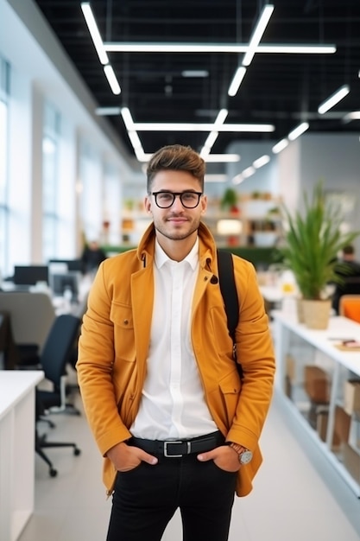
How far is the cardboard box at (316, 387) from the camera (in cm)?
420.7
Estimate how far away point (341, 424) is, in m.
3.527
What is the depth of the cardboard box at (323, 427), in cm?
391.5
